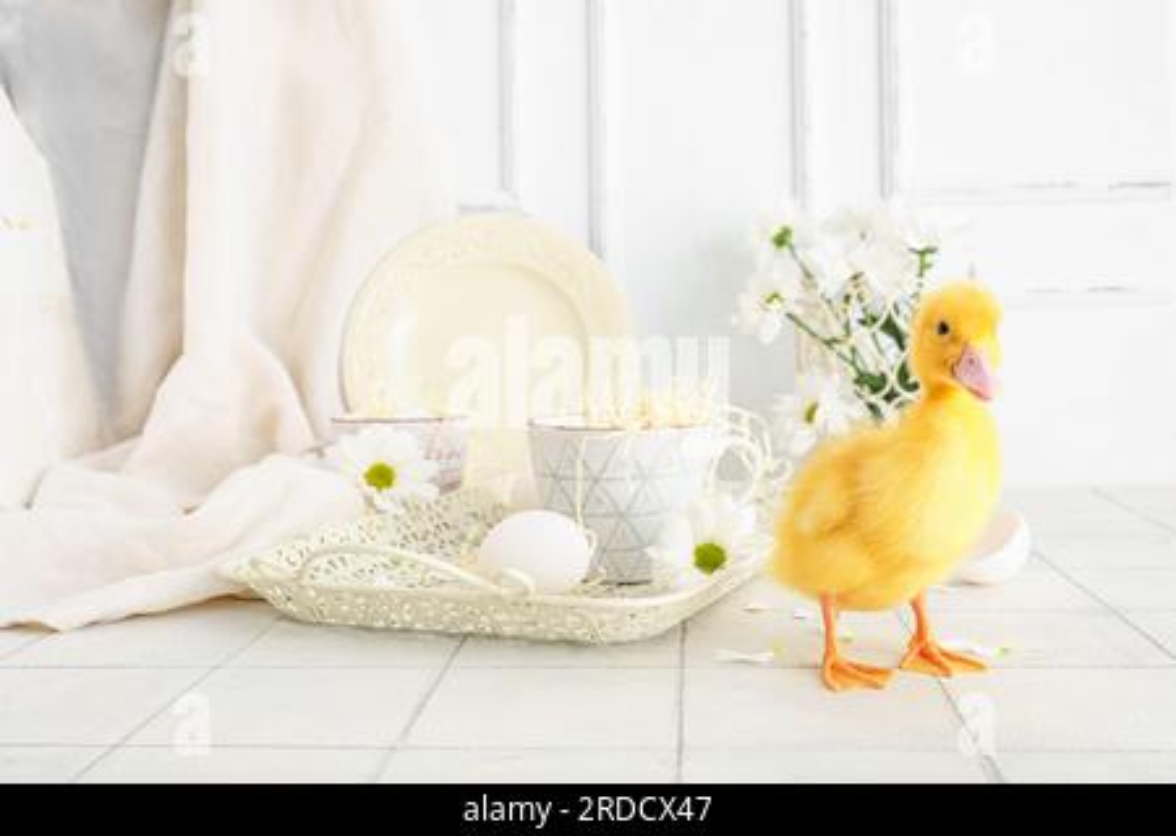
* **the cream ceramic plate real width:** 19 centimetres
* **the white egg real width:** 4 centimetres
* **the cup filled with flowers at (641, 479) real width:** 12 centimetres
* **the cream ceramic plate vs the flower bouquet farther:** the cream ceramic plate
